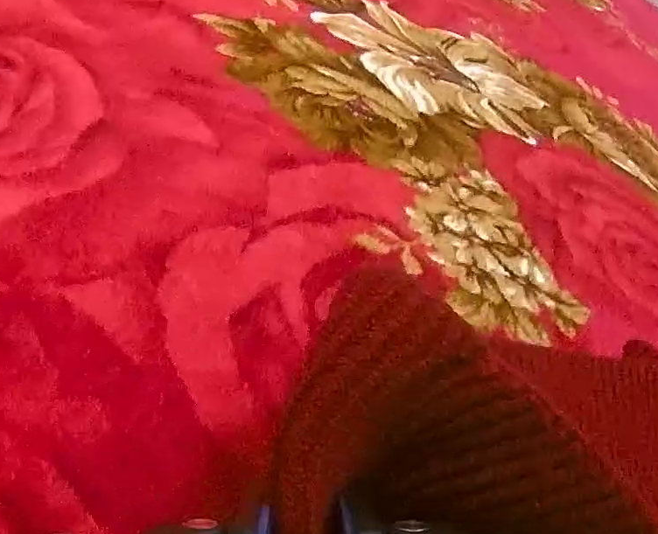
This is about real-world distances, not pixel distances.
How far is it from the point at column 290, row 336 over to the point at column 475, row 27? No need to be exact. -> Roughly 481 millimetres.
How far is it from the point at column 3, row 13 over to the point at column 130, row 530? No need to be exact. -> Roughly 322 millimetres.
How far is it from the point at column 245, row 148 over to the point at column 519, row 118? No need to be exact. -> Roughly 264 millimetres.
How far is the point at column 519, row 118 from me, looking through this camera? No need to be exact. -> Roughly 499 millimetres.
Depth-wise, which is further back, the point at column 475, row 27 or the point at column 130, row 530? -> The point at column 475, row 27.
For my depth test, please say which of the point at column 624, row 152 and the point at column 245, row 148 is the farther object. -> The point at column 624, row 152.
